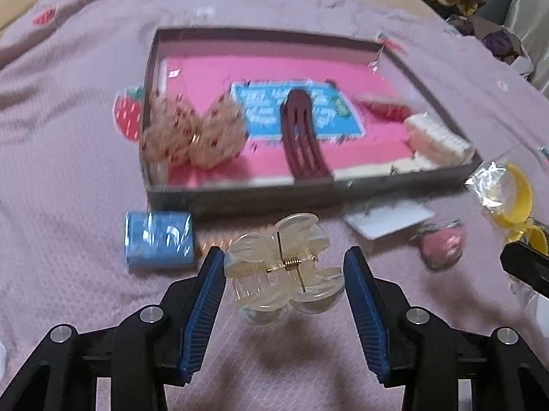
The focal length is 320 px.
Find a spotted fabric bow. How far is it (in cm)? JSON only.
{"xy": [176, 136], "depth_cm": 20.8}
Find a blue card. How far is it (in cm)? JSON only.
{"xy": [335, 118], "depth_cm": 31.2}
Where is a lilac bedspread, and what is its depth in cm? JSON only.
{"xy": [21, 180], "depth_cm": 18.7}
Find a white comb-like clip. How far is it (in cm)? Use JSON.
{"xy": [273, 270], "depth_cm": 11.9}
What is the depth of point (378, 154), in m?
0.29
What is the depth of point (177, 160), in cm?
20.3
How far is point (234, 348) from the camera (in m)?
0.16
